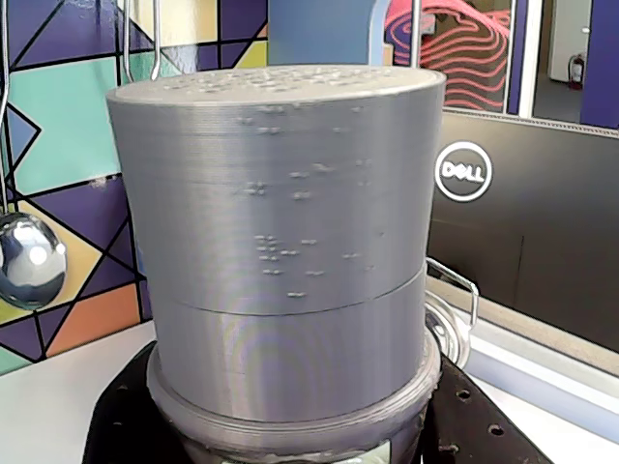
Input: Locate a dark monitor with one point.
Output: (522, 222)
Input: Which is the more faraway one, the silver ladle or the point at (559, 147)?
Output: The point at (559, 147).
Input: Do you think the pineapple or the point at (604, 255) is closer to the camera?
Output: I don't see the pineapple anywhere in the frame.
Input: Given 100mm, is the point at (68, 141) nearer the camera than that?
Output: No.
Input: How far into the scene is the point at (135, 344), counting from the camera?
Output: 283mm.
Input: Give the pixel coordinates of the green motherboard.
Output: No green motherboard in view, so I can't say.
